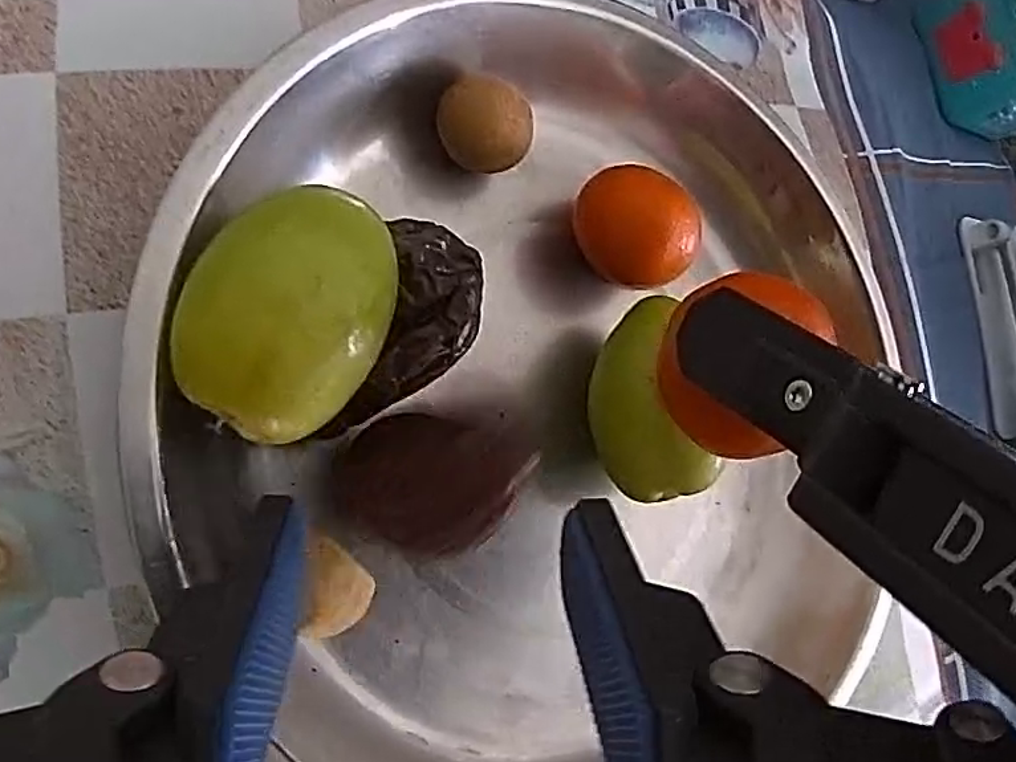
Input: In the camera's view, should the gripper head left or right to get from the small orange seen at column 637, row 223 to the dark wrinkled fruit seen at column 430, row 485? Format: JSON
Output: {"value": "left"}
Input: Which direction, right or left in the image, do you nudge the small orange seen at column 637, row 223 to move it nearer the dark wrinkled fruit seen at column 430, row 485? Format: JSON
Output: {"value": "left"}
Input: Cutting away the image from the top down, is the small orange seen at column 637, row 223 gone before the dark wrinkled fruit seen at column 430, row 485? Format: JSON
Output: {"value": "yes"}
